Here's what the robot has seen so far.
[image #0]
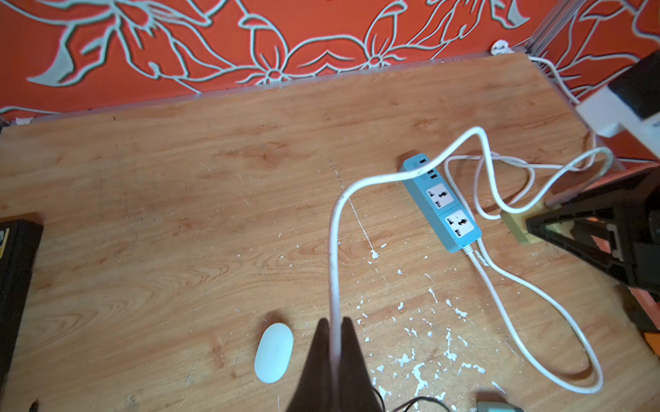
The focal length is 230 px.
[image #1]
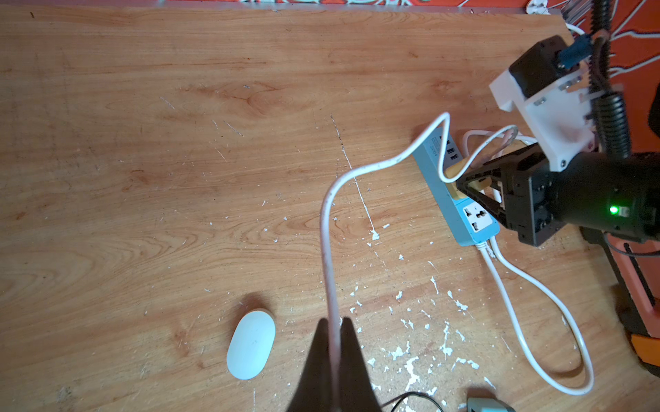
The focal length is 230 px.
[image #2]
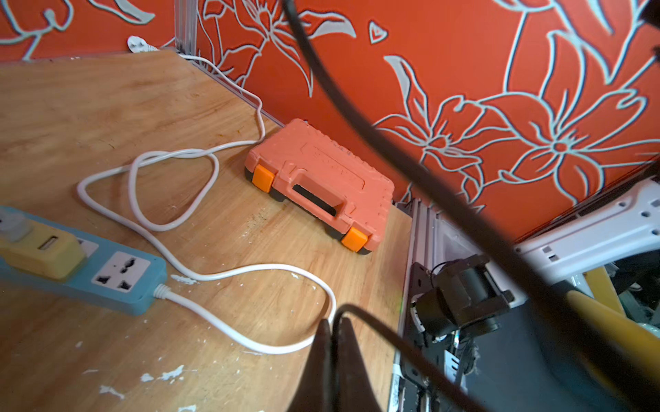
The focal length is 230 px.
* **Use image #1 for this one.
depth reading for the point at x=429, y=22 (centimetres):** 43.5
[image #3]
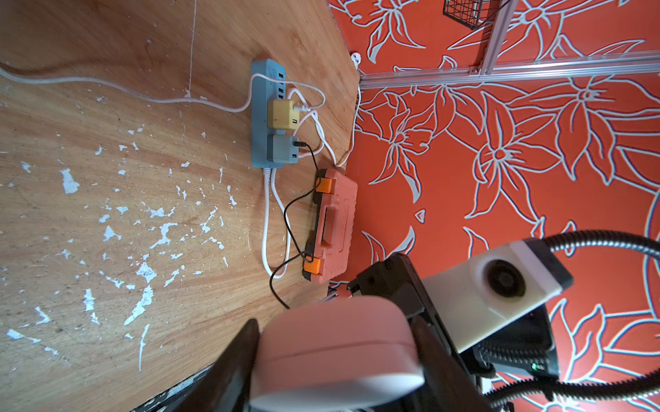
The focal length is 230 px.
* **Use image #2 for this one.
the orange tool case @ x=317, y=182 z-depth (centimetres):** 41.2
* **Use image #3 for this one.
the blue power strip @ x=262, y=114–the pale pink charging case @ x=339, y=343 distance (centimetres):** 35.8
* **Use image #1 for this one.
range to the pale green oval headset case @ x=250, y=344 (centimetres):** 23.3
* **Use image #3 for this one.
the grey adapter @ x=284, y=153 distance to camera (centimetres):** 35.9
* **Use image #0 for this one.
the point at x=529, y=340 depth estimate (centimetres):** 32.9
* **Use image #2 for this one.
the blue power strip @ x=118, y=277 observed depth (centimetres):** 22.8
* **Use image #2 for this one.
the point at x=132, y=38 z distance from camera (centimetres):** 51.1
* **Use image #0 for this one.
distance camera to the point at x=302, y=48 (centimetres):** 46.8
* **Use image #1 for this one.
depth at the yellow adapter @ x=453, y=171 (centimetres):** 30.3
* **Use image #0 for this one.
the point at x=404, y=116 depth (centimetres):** 48.0
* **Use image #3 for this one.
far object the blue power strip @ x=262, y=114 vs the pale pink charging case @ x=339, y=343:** blue power strip
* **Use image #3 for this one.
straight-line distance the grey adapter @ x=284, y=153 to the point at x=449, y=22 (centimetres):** 57.0
